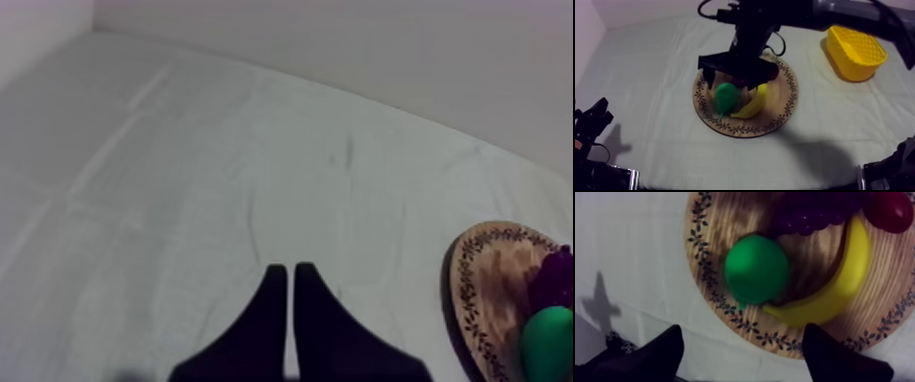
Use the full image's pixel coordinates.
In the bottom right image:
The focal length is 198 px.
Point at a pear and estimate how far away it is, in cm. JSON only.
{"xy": [757, 269], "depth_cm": 18.0}
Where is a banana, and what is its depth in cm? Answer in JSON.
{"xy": [838, 288], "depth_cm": 17.8}
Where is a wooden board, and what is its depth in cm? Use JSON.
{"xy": [727, 222], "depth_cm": 22.7}
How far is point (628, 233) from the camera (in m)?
0.28
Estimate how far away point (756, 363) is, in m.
0.28
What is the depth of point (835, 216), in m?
0.15
